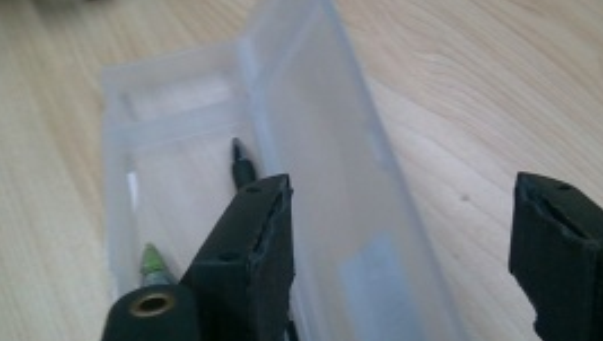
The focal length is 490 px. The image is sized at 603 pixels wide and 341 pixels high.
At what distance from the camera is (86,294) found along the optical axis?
226 millimetres

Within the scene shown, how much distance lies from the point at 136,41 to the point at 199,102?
0.213 feet

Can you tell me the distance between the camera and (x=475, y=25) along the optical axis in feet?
0.924

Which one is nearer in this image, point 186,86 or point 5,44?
point 186,86

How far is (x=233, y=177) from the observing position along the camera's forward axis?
0.788 ft

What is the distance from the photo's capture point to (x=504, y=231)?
215 millimetres

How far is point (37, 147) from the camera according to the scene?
0.271 m

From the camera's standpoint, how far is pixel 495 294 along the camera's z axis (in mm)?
201

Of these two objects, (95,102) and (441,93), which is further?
(95,102)

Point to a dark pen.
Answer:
(245,163)

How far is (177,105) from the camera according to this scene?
0.905 feet

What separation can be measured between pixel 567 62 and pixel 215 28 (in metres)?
0.206

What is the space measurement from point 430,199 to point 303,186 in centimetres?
6.1

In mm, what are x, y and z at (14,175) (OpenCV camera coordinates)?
(-142, 2, 264)

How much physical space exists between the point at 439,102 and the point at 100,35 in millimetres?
205

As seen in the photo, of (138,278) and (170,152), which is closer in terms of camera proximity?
(138,278)

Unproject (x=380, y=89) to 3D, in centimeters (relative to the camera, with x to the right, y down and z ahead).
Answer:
(4.4, -4.4, 26.5)

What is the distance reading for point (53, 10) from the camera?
32.7cm
